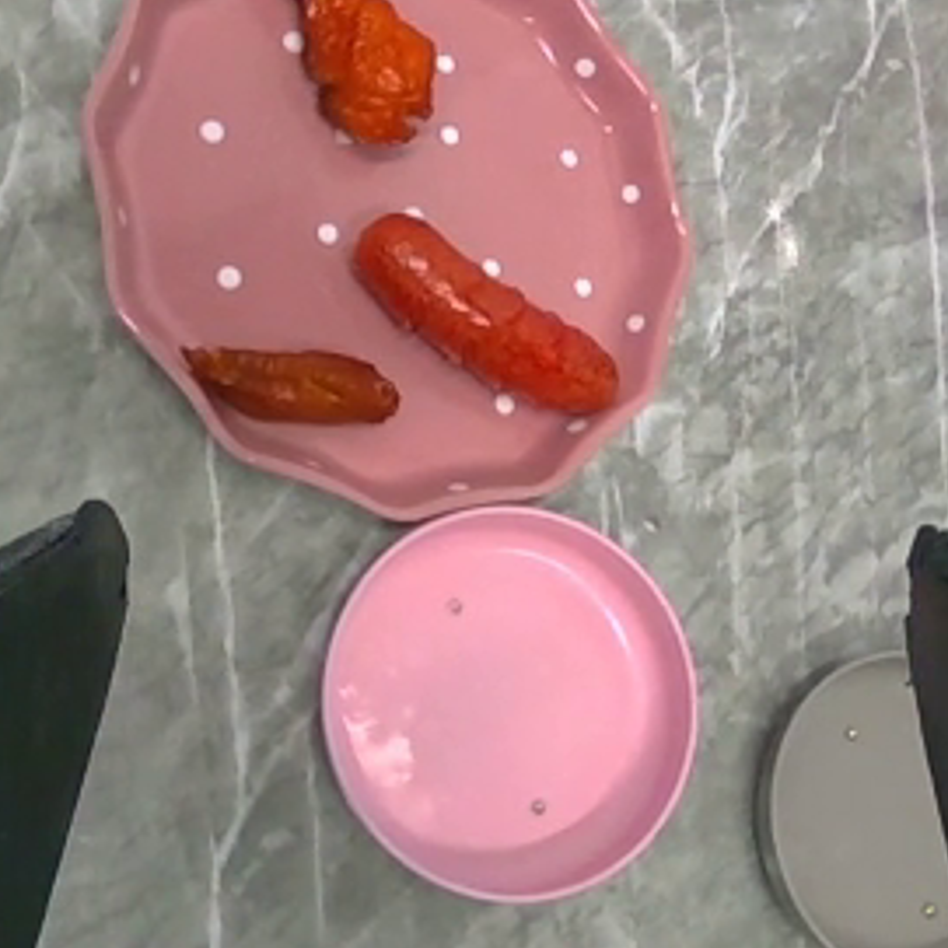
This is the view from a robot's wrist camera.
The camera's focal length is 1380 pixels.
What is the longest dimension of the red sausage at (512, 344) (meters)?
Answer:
0.094 m.
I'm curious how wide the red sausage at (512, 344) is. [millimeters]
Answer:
27 mm.
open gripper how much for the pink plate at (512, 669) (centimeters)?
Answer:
11.0 cm.
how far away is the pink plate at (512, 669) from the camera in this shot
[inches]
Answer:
16.4 in.
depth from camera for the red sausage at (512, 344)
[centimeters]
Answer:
40.7 cm.
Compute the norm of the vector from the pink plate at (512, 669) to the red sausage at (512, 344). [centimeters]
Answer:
9.9 cm.
